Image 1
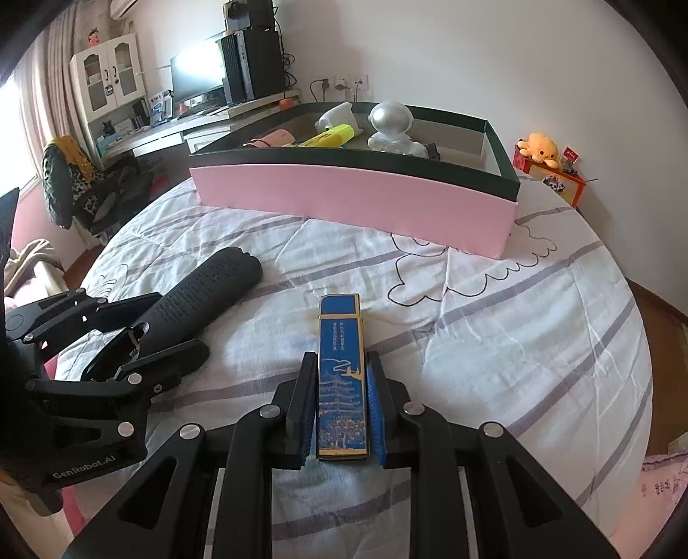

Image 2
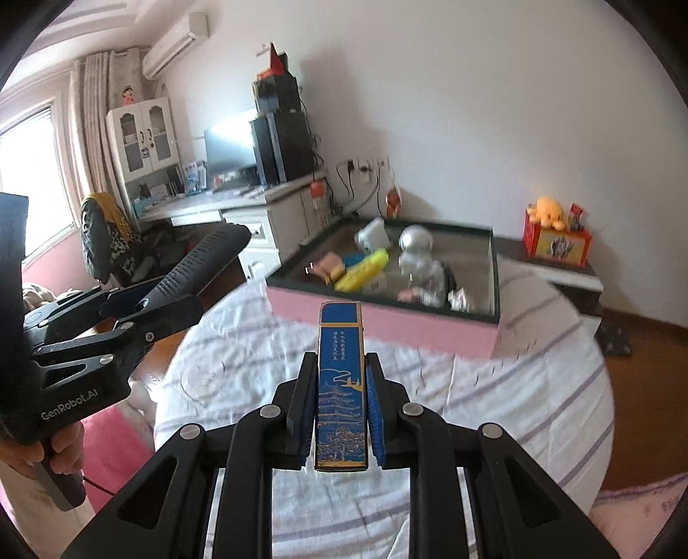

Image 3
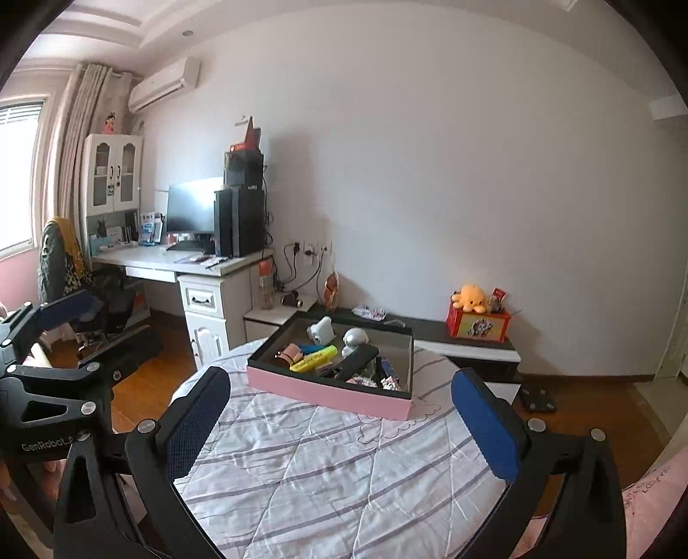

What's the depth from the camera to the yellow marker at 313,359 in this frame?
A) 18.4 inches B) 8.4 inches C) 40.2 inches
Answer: A)
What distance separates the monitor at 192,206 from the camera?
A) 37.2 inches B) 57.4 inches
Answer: B)
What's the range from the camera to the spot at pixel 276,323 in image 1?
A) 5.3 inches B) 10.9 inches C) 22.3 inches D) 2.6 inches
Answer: A)
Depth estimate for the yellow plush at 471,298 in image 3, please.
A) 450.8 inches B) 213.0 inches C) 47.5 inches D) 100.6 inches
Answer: C)
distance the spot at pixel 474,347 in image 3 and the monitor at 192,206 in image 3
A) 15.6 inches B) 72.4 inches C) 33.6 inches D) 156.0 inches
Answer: B)
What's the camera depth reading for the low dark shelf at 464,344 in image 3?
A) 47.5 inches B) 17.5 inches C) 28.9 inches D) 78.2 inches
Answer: A)
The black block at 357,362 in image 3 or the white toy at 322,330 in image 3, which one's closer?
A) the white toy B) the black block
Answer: B)
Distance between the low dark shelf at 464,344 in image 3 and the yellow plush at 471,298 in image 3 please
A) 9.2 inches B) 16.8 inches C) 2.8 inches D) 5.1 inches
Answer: A)
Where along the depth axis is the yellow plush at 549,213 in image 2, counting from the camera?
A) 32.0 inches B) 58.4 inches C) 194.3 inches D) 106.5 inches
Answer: A)
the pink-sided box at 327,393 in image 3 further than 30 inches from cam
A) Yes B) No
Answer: B)
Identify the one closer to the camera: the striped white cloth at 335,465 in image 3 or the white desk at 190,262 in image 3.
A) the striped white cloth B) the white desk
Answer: A)
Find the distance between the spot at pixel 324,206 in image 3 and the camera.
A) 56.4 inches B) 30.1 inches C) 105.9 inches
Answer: A)
